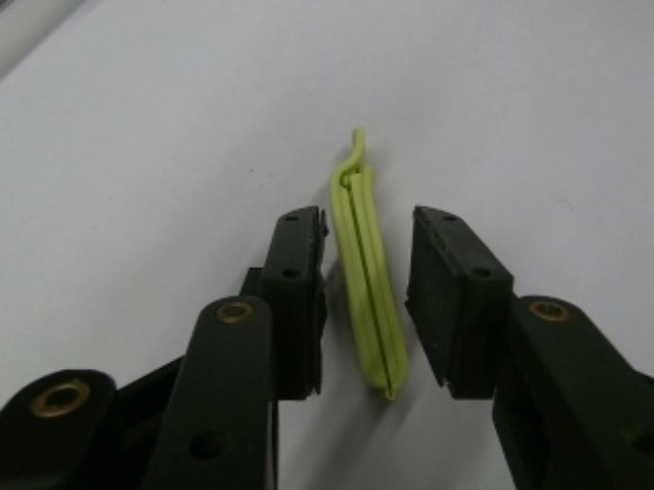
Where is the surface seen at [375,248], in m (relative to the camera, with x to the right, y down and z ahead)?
(0.011, 0.001, 0.102)

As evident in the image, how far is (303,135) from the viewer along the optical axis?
0.129 meters

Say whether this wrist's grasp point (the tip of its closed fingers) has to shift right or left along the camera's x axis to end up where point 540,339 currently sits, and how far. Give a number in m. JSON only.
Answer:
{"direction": "right", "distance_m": 0.018}

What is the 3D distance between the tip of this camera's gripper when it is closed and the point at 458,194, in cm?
3.1

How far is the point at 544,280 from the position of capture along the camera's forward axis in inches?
4.49

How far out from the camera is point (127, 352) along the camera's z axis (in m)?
0.111

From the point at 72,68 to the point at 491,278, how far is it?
140 millimetres

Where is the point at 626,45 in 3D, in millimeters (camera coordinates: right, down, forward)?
(94, -63, 136)

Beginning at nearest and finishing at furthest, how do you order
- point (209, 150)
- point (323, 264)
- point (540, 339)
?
point (540, 339) → point (323, 264) → point (209, 150)

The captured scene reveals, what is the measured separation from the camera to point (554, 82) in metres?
0.133

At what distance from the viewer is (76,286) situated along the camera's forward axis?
11.7cm

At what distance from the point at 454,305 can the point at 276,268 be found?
1.21 inches

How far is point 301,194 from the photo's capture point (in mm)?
124

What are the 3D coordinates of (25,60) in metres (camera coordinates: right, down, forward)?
(-0.095, -0.058, 0.141)

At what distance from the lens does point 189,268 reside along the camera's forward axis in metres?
0.118

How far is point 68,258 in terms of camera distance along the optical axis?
12.0cm

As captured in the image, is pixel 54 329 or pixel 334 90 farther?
pixel 334 90

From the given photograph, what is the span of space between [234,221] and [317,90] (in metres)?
0.048

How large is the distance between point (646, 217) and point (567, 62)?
53mm

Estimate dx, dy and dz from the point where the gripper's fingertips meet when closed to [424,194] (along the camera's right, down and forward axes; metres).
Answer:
(0.014, -0.016, 0.011)

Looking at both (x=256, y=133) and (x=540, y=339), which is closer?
(x=540, y=339)

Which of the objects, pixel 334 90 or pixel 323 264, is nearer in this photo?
pixel 323 264

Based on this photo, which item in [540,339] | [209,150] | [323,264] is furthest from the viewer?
[209,150]

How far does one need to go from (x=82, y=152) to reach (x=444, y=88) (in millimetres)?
108

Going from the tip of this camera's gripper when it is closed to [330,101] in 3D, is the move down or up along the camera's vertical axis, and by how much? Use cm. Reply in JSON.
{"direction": "up", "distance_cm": 4.5}

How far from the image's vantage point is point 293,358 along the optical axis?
7.7 centimetres

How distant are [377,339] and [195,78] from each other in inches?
3.82
